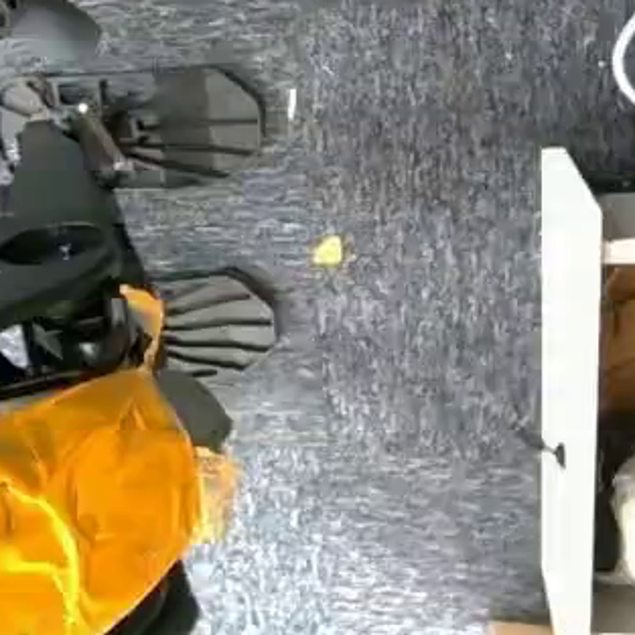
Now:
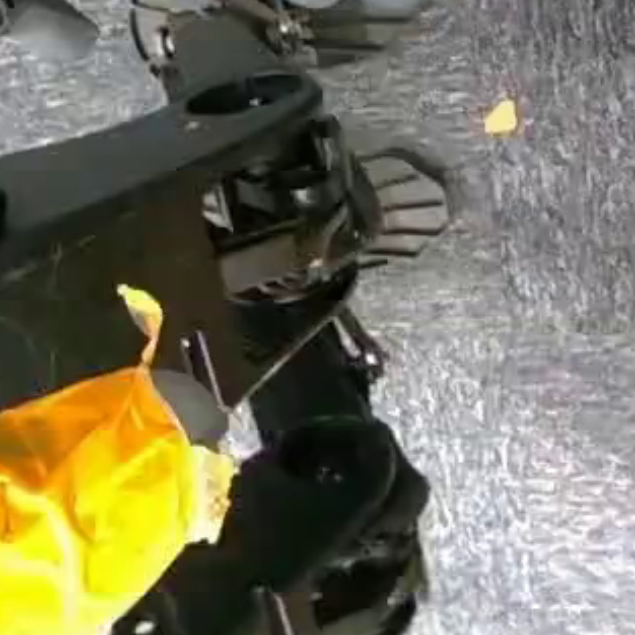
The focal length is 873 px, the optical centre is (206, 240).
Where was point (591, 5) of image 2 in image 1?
[411, 160]
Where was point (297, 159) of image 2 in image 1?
[90, 311]
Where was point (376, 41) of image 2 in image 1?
[220, 169]
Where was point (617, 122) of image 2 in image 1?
[429, 266]
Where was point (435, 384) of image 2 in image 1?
[255, 490]
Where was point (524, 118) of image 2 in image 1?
[349, 253]
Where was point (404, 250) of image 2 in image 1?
[233, 363]
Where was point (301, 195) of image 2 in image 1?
[87, 348]
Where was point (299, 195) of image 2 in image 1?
[85, 348]
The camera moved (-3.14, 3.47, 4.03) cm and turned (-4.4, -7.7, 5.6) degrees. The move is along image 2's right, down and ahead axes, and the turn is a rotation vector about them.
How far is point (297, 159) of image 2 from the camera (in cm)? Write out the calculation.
In image 1: (90, 311)
Lens distortion: small
Corrected for the turn = (90, 311) rotated by (4.4, 7.7, -5.6) degrees = (212, 249)
Parallax in y = 249 - 159 = 90 px
Pixels from centre = 249 - 240 = 9 px
Depth = (focal length * move down - pixels from centre * move ahead) / parallax = (873 * 3.47 - 9 * 4.03) / 90 = (3029.31 - 36.27) / 90 = 2993.04 / 90 = 33.3 cm
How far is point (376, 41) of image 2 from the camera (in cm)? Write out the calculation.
In image 1: (220, 169)
Lens distortion: small
Corrected for the turn = (220, 169) rotated by (4.4, 7.7, -5.6) degrees = (328, 93)
Parallax in y = 93 - 41 = 52 px
Pixels from centre = 93 - 240 = -147 px
Depth = (focal length * move down - pixels from centre * move ahead) / parallax = (873 * 3.47 - (-147) * 4.03) / 52 = (3029.31 - (-592.41)) / 52 = 3621.72 / 52 = 69.6 cm
